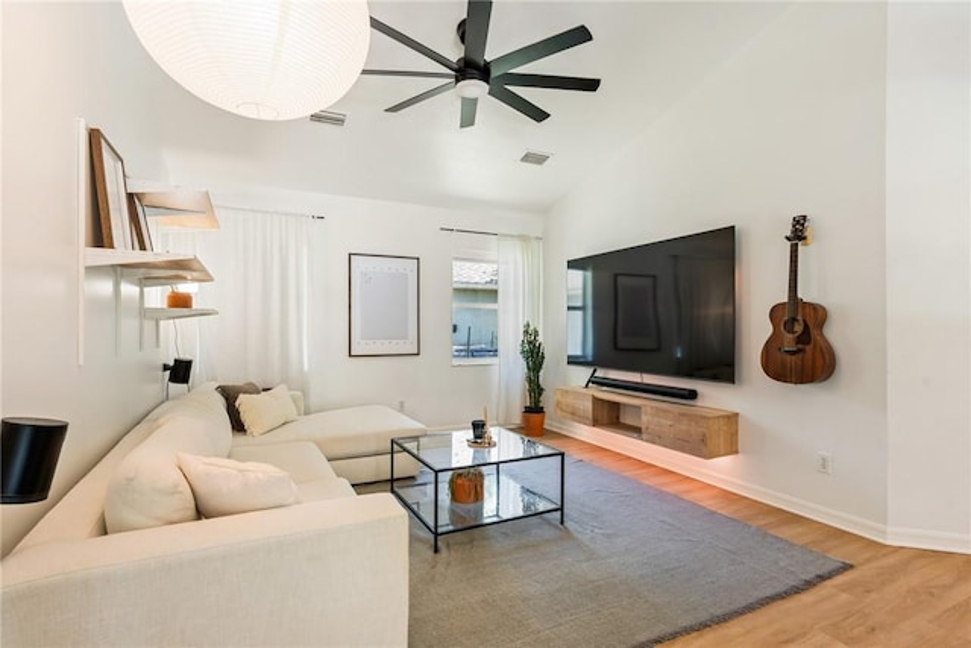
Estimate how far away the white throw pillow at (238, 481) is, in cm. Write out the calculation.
Opposite edges: (188, 484), (299, 496)
True size: about 36.3 cm
Size in the image = sqrt((299 - 188)^2 + (496 - 484)^2) = 112 px
Focal length: about 500 px
Depth = focal length * true size / size in the image = 500 * 36.3 / 112 = 162.1 cm
